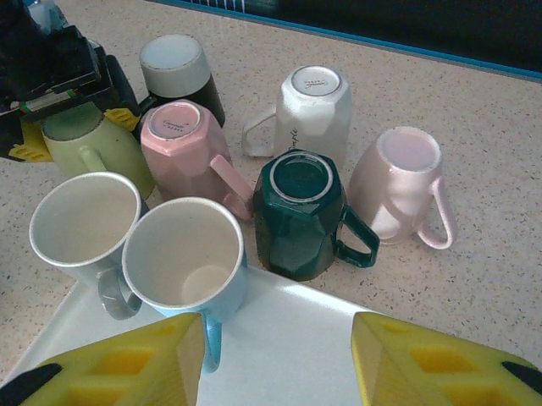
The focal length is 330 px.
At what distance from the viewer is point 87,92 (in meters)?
0.26

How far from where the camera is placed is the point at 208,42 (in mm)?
538

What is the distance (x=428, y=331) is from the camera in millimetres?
76

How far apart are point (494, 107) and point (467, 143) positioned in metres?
0.09

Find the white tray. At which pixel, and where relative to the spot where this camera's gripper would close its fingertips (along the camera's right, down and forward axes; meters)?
(296, 338), offset (0.020, 0.082, 0.197)

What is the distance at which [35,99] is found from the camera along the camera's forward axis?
0.25 metres

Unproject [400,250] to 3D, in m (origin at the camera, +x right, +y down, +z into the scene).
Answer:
(0.130, 0.045, 0.335)

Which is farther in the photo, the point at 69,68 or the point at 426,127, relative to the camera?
the point at 426,127

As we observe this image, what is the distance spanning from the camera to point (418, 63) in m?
0.50

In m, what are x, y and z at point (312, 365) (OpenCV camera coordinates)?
(0.034, 0.135, 0.278)

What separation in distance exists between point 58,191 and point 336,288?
252mm

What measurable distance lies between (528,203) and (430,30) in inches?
12.34

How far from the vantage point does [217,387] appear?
271mm

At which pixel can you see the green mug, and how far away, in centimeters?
(93,149), 29.4 centimeters

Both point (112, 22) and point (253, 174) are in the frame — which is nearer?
point (253, 174)

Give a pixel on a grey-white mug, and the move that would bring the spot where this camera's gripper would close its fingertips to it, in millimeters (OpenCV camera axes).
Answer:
(85, 220), offset (-157, -23, 181)

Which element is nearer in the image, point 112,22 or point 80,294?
point 80,294

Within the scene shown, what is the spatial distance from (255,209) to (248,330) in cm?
11.1

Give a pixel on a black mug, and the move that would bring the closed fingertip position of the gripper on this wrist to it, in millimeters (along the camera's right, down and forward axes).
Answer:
(174,72), offset (-103, -173, 247)

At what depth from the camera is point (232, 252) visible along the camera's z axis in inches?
11.19

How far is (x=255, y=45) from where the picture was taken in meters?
0.53
